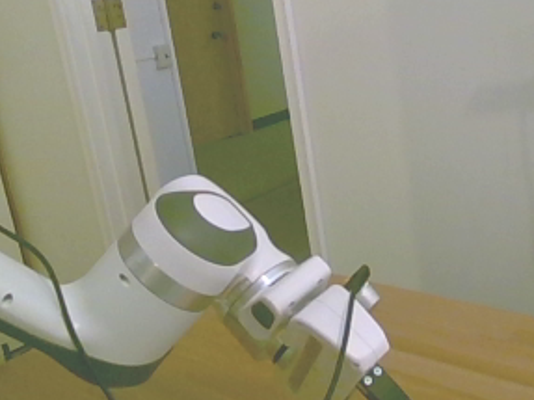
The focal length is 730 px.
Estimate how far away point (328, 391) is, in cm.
63.8
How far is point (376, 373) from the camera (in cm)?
59.7
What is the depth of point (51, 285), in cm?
59.0
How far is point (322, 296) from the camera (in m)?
0.593
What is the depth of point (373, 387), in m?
0.592
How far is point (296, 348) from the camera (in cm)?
64.2
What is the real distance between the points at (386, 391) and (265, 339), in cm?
11.3
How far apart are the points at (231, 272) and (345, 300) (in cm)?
9.5
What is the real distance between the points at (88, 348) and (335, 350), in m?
0.196
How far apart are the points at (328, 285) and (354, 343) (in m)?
0.057
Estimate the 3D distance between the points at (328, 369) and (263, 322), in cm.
6.7
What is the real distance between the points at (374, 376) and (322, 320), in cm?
6.7
